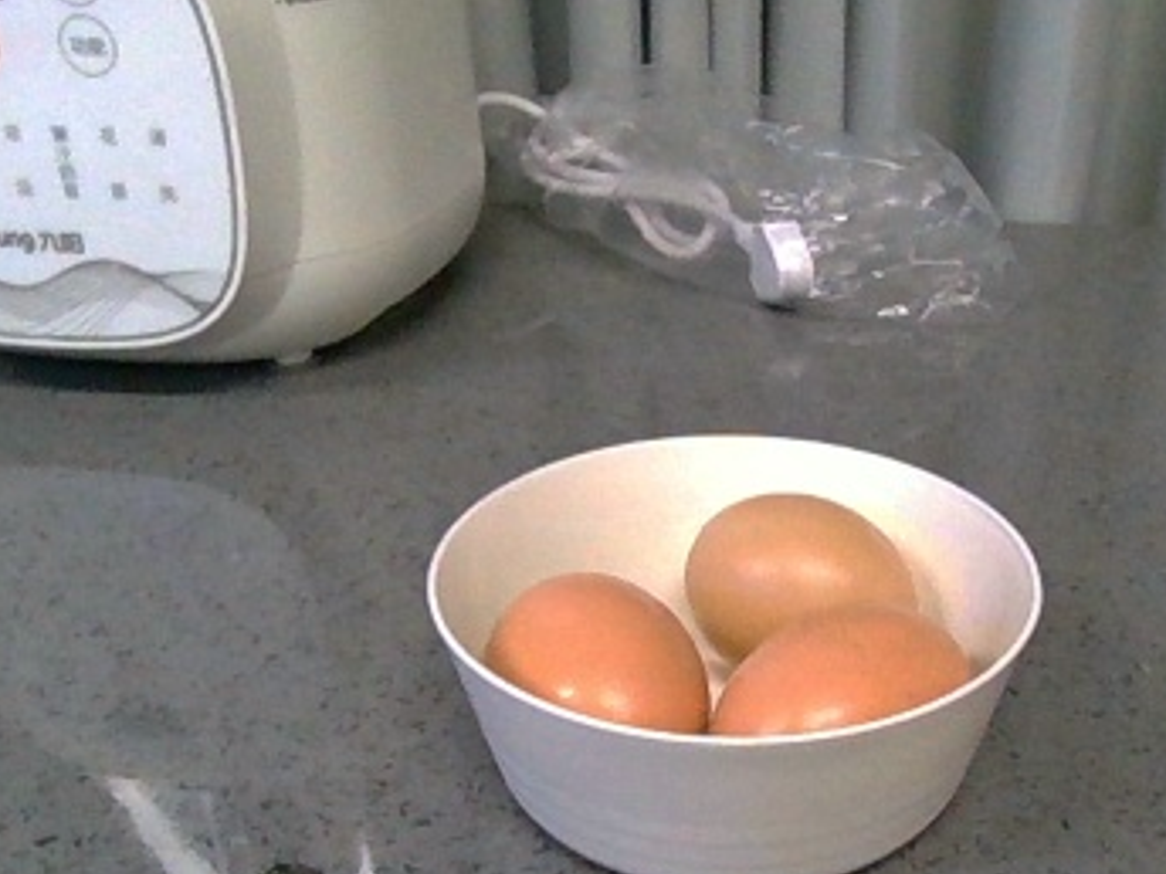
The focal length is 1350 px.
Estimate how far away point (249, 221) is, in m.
0.416
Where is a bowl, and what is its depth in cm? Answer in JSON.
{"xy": [686, 811], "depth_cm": 23.3}
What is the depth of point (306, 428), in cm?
44.1
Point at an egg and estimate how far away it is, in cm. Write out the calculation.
Position in the image: (588, 641)
Endpoints: (504, 613), (706, 681)
Size in the image = √((706 − 504)² + (681 − 613)²) = 213 px
Physical size ≈ 4.2 cm
Distance from the camera = focal length × physical size / size in the image = 1350 × 4.2 / 213 = 26.6 cm
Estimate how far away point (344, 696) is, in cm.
30.9
